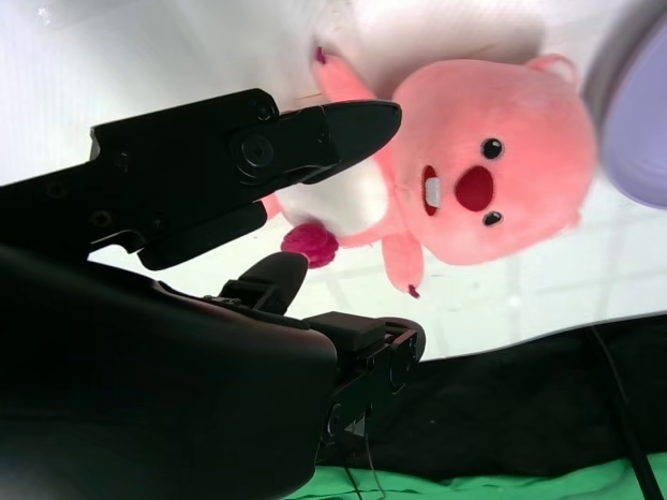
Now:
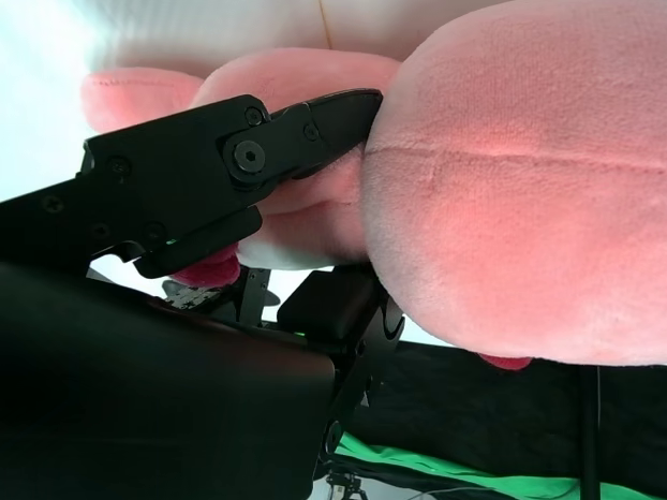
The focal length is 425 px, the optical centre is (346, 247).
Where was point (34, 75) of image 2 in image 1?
hidden
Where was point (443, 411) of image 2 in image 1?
[492, 432]
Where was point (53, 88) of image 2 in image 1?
hidden
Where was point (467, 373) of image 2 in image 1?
[503, 393]
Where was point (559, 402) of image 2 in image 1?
[589, 397]
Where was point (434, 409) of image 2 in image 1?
[484, 432]
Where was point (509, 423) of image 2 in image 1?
[553, 426]
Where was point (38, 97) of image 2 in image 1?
hidden
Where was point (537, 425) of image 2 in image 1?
[577, 422]
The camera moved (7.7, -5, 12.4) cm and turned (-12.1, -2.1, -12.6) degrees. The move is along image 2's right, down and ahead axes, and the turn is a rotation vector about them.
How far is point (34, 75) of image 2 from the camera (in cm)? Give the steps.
Match in image 1: hidden, so can't triangulate
Estimated depth ≈ 19.8 cm
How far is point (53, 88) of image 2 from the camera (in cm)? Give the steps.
Match in image 1: hidden, so can't triangulate
Estimated depth ≈ 20.2 cm
